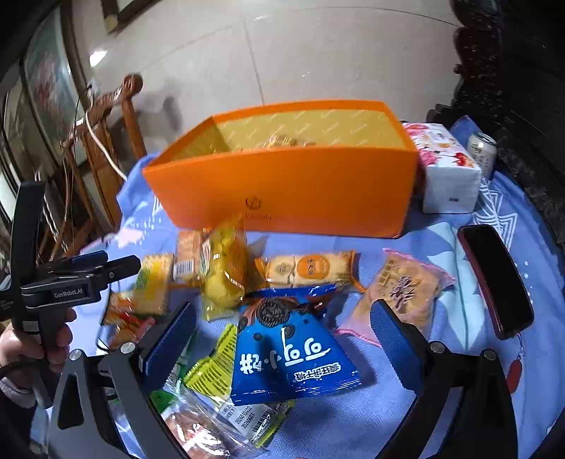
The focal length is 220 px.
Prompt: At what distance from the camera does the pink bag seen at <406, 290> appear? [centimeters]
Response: 16.4 centimeters

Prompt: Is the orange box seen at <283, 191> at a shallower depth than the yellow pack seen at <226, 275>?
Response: no

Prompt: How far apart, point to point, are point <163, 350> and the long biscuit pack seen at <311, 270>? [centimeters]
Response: 15.8 centimeters

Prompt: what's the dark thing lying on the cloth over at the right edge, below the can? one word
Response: phone

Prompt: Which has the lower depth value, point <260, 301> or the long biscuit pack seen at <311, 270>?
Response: point <260, 301>

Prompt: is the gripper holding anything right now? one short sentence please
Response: no, its jaws are open and empty.

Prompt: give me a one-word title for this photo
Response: snacks

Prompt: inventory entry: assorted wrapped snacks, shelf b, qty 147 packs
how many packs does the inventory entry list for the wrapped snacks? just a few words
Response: 147 packs

